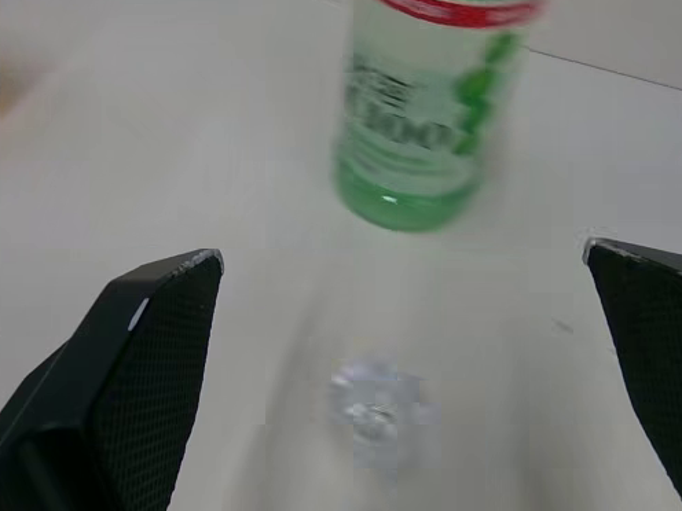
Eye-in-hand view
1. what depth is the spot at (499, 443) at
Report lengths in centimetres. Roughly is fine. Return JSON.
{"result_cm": 17}
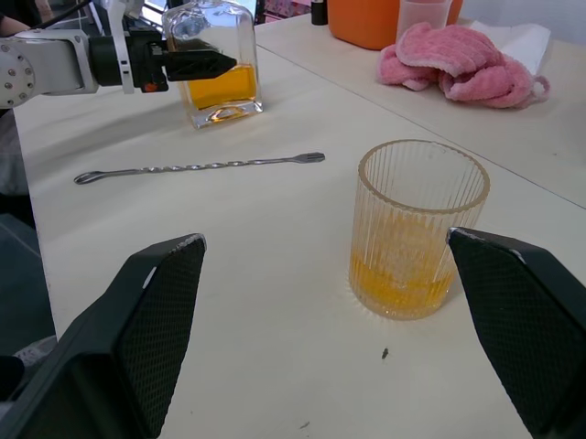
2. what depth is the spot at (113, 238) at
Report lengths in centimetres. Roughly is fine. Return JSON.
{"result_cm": 29}
